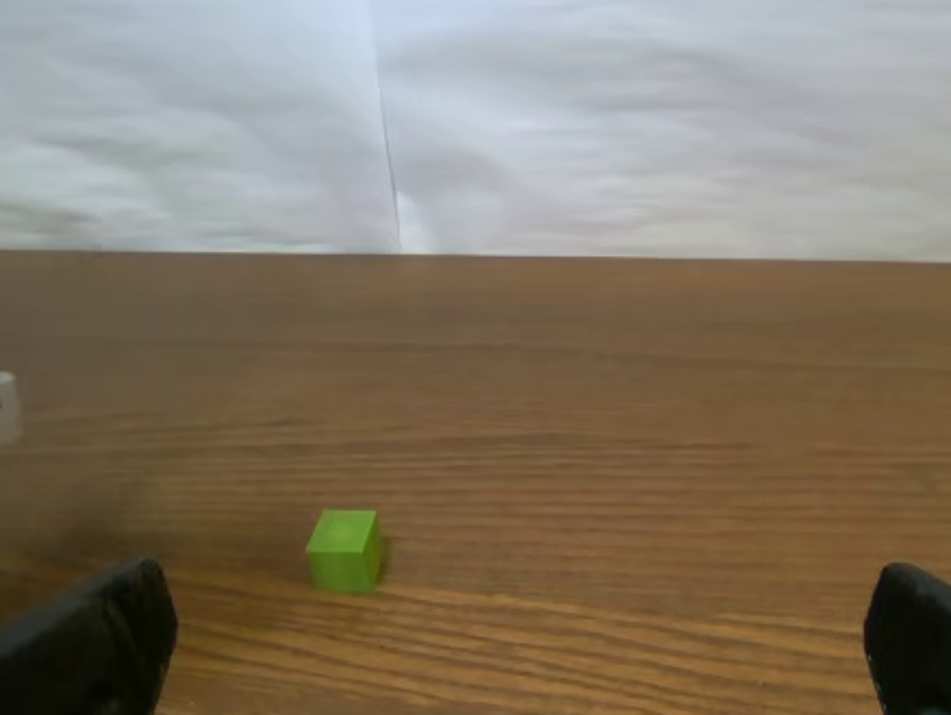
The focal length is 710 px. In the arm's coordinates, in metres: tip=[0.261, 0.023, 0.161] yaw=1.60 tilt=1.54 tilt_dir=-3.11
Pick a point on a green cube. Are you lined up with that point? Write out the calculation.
Green cube: pixel (346, 550)
Spot straight below the gripper: below the picture
Error right in the picture ≈ -0.088 m
Error up in the picture ≈ 0.166 m
Picture right, in the arm's axes = (cos(yaw), sin(yaw)) = (cos(1.60), sin(1.60)) = (-0.029, 1.000)
Picture up, in the arm's axes = (-sin(yaw), cos(yaw)) = (-1.000, -0.029)
Move = error right × picture right + error up × picture up = -0.088 × (-0.029, 1.000) + 0.166 × (-1.000, -0.029) = (-0.163, -0.093) m
Target = tip + move = (0.261, 0.023) + (-0.163, -0.093) = (0.098, -0.070) m
Distance to move = √((-0.163)² + (-0.093)²) = 0.188 m
Lined up (within 0.02 m)? 0.188 ≥ 0.02, so no
